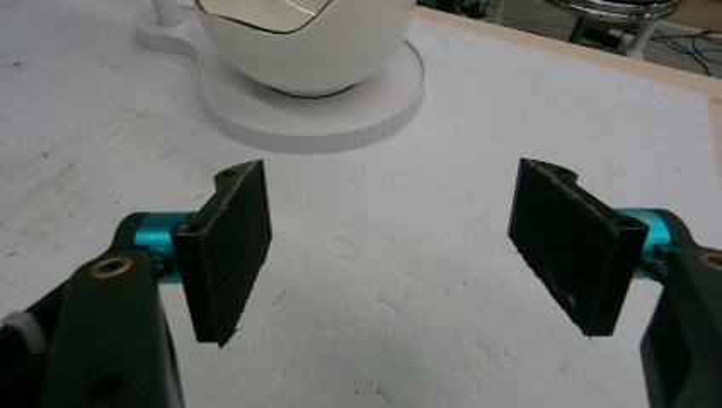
### How much deeper does pixel x=617, y=126 sit in the image than pixel x=632, y=374?
Roughly 106 mm.

### So how far away from us is pixel x=125, y=31 in this picture?
Approximately 329 mm.

### Compute the depth of pixel x=264, y=238 in camera coordinates.
Roughly 117 mm from the viewpoint.

### How far does the camera sit from pixel x=348, y=245?
Pixel x=348, y=245 sits about 186 mm away.

### Depth to pixel x=477, y=381, please.
Estimated at 145 mm.

### Compute the depth of pixel x=201, y=301 in camera coordinates.
About 77 mm from the camera.

### Find the distance between pixel x=201, y=301 and pixel x=264, y=238.
They're about 41 mm apart.

